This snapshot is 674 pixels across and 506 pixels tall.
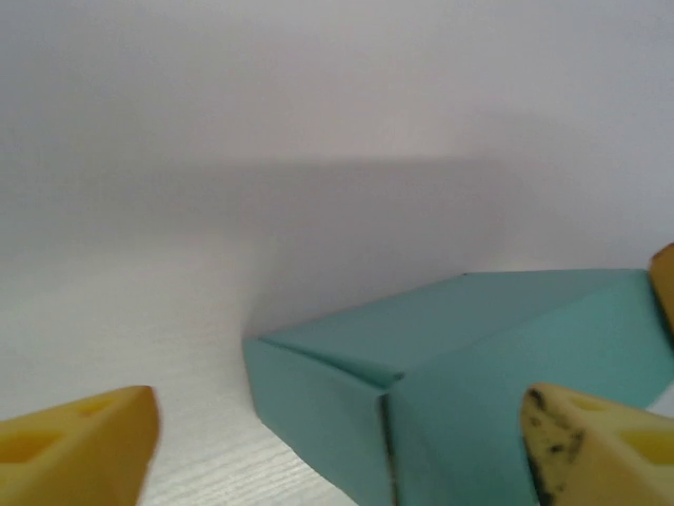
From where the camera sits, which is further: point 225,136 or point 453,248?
point 453,248

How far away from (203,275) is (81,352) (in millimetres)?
55

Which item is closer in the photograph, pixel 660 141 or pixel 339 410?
pixel 339 410

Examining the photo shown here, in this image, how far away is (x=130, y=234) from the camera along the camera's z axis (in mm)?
170

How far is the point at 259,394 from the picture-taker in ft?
0.59

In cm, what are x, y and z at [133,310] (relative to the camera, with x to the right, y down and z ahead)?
(-8.2, 2.4, 16.9)

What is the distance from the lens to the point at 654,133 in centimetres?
39.9

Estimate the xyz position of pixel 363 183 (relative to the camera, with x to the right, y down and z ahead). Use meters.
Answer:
(0.017, -0.038, 0.228)

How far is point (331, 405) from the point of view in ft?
0.40

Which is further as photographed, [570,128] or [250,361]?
[570,128]

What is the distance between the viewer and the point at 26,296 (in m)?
0.15

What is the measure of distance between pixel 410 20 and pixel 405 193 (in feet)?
0.35

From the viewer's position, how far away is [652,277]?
181mm

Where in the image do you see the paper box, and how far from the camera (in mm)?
(495, 337), 122 mm

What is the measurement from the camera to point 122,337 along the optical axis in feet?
0.55

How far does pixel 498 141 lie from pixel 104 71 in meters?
0.24

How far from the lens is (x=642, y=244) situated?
14.89 inches

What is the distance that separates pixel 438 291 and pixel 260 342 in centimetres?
9.6
